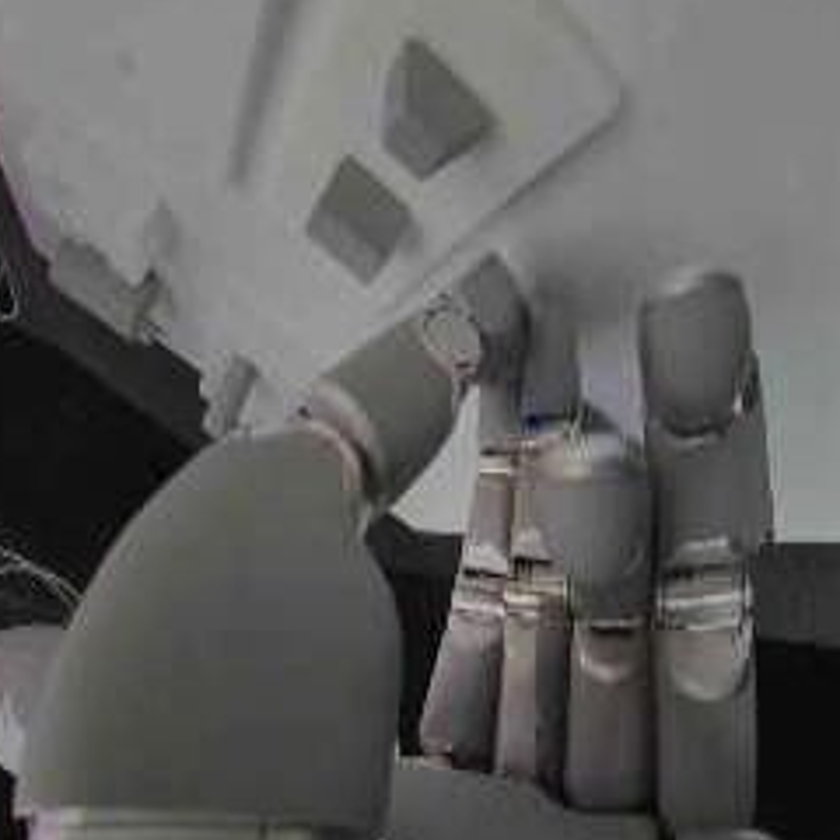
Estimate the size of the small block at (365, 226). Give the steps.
Real size ~ 2.0 cm
Endpoints: (324, 192), (394, 251)
Size in pixels = sqrt((394 - 324)**2 + (251 - 192)**2) = 92 px
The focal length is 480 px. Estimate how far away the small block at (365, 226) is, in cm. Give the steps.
Depth = focal length * real size / size in pixels = 480 * 2.0 / 92 = 10.4 cm
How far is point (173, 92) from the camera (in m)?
0.11
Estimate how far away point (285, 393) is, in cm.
26.5
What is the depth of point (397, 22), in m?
0.08
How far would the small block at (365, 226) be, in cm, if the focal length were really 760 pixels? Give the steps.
Depth = focal length * real size / size in pixels = 760 * 2.0 / 92 = 16.5 cm
